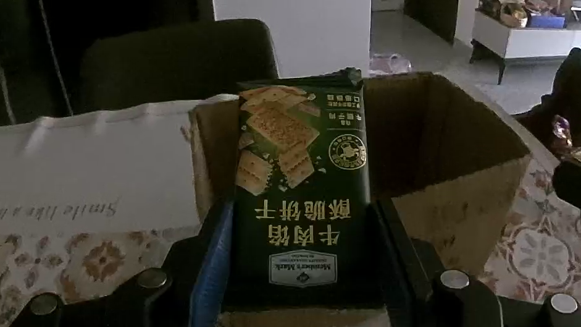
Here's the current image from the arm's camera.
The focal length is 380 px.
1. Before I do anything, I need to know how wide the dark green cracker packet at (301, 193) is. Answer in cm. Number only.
4.2
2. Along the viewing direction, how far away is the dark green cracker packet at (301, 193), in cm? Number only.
11.6
